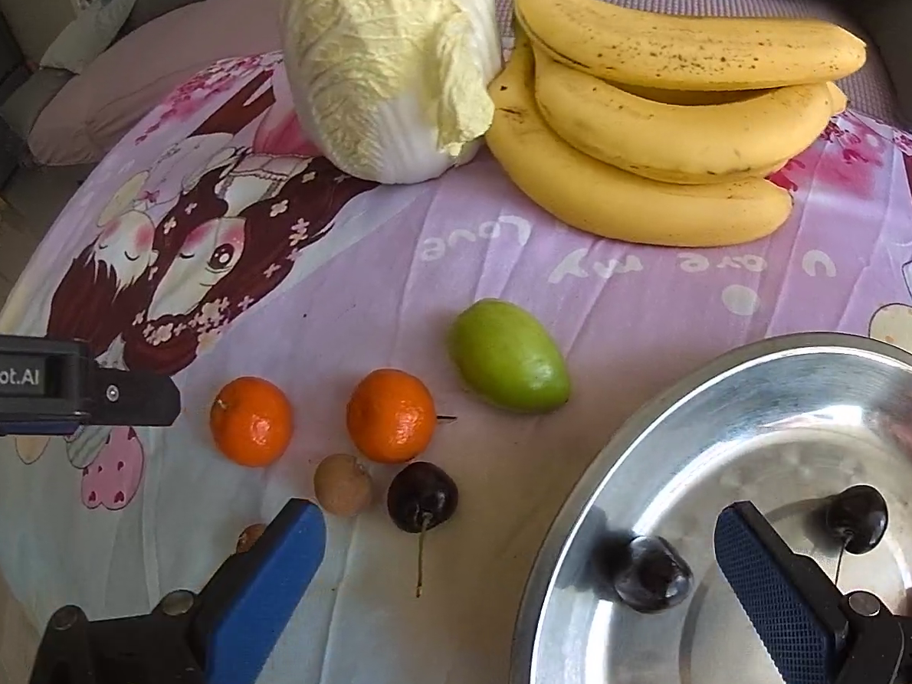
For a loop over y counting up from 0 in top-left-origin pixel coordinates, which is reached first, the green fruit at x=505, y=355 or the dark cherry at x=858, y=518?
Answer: the green fruit
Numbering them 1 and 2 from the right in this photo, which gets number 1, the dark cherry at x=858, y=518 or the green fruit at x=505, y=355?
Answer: the dark cherry
